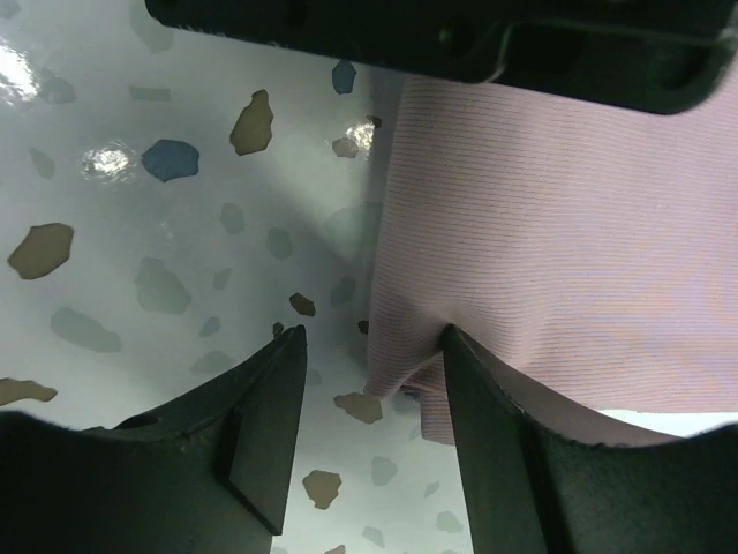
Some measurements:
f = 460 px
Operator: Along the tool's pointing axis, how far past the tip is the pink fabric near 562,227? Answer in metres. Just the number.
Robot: 0.025
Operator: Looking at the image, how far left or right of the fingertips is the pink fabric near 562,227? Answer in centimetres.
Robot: right: 6.0
